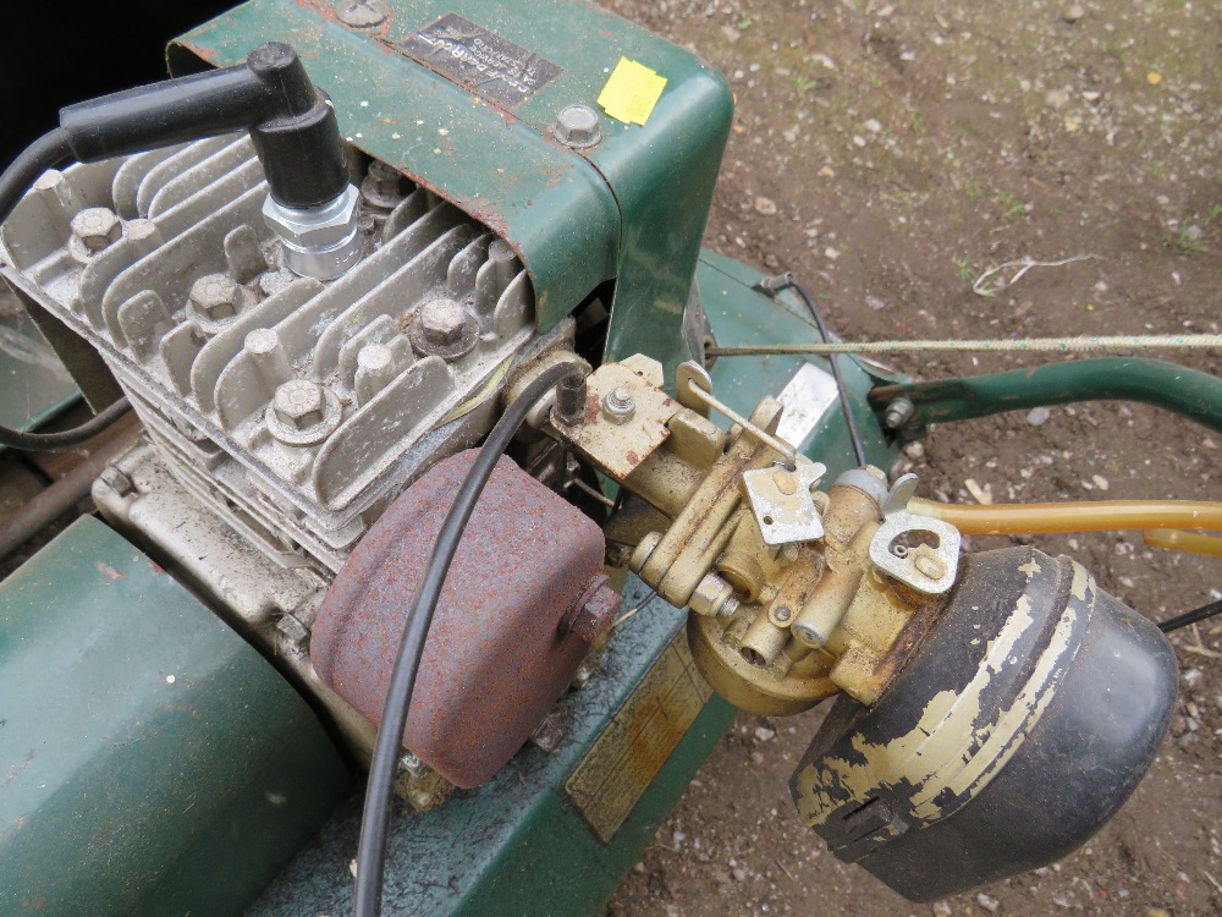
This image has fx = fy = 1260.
Input: In this picture, how far from the camera is the cylinder head nut near (303, 412) (centimetres)? Round it.
Output: 34 cm
Input: In this picture, how far from the camera is the black and cream air filter canister near (992, 731) (centimetres)? Round it.
Output: 32 cm
Input: In this picture, how far from the camera is the manufacturer label plate near (638, 741) (centimetres)? Round it.
Output: 46 cm
Input: In this picture, how far from the camera is the rusty round metal cover near (472, 619) (centimetres)? Round it.
Output: 32 cm
Input: How far should the jaws open to grab the rusty round metal cover near (472, 619) (centimetres)? Round it.
Output: 8 cm
Input: Planning a pinch grasp on the cylinder head nut near (303, 412): how wide is it (centimetres)? Round it.
Output: 2 cm
Input: What's the real length of the black and cream air filter canister near (992, 731), longest dimension (centimetres)? Round it.
Output: 10 cm
